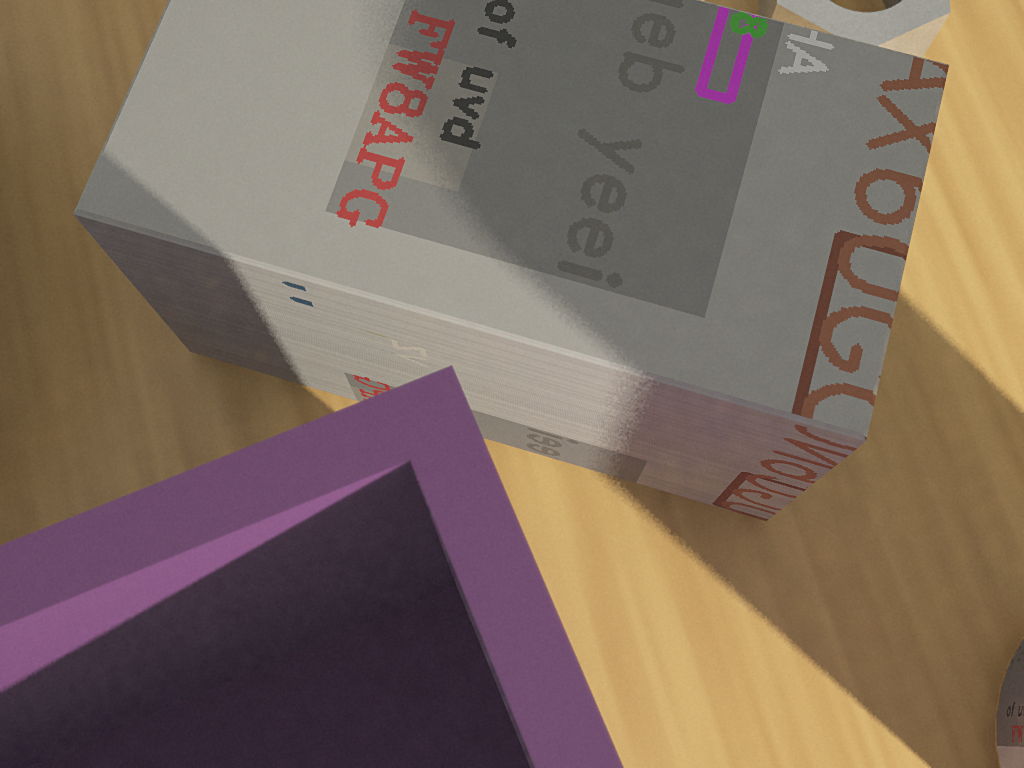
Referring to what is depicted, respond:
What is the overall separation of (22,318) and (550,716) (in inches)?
7.31

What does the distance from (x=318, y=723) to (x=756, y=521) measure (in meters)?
0.099

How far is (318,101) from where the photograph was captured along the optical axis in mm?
192

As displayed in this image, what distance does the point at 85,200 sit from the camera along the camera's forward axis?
0.187 metres

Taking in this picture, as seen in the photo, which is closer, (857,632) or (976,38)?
(857,632)

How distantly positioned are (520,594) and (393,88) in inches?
4.01

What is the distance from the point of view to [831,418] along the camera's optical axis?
17.7 centimetres

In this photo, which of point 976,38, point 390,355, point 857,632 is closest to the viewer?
point 390,355

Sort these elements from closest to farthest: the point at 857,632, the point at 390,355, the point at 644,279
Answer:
the point at 644,279
the point at 390,355
the point at 857,632

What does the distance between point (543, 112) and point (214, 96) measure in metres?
0.054

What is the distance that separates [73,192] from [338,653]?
123 mm

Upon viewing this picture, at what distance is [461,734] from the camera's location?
0.757ft

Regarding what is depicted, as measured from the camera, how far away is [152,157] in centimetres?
18.9

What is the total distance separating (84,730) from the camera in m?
0.215

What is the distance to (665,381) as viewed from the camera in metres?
0.179

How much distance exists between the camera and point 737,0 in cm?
28.2

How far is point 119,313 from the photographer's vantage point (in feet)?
0.850

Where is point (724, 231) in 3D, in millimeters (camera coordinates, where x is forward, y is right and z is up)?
(186, 34, 24)

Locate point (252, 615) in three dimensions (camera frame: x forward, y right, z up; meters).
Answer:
(0.176, -0.039, -0.035)

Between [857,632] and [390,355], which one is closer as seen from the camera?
[390,355]

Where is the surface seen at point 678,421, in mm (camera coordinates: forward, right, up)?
(196, 28, -6)

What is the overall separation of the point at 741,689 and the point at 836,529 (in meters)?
0.039
